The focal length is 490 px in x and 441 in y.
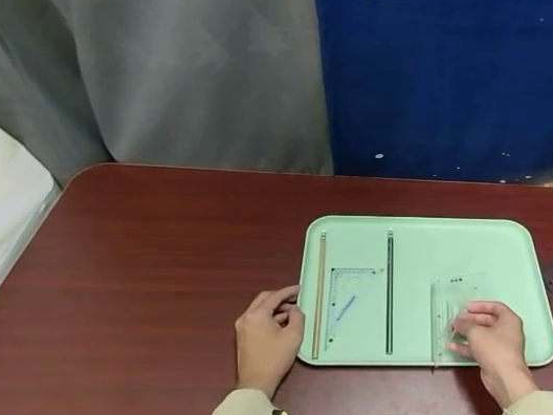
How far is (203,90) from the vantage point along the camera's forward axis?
2.132 ft

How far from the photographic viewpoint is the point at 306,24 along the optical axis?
0.53 m

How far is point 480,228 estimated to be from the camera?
63.6cm

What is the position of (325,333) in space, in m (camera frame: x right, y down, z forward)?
(0.057, 0.159, 0.589)

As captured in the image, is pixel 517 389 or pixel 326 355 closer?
pixel 517 389

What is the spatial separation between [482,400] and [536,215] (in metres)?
0.29

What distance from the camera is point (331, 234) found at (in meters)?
0.67

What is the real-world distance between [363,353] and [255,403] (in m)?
0.14

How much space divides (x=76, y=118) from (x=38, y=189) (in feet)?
0.38

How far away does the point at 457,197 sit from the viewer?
68.9 centimetres

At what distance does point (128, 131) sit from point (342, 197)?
1.020ft

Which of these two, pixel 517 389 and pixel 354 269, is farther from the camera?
pixel 354 269

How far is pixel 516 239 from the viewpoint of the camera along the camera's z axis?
619mm

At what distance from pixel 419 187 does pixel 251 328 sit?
0.33m

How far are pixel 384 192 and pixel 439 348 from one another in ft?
0.87

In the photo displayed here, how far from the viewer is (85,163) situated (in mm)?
812

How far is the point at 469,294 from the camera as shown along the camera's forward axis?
1.848 feet

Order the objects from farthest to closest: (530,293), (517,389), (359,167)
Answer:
(359,167) > (530,293) > (517,389)

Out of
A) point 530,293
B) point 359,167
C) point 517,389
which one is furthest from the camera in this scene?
point 359,167

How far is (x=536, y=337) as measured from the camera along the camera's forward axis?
0.53 meters

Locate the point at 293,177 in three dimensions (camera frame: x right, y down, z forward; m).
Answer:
(0.026, -0.049, 0.748)

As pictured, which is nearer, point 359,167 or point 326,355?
point 326,355

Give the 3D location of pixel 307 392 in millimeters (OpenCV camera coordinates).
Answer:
(36, 214, 550)
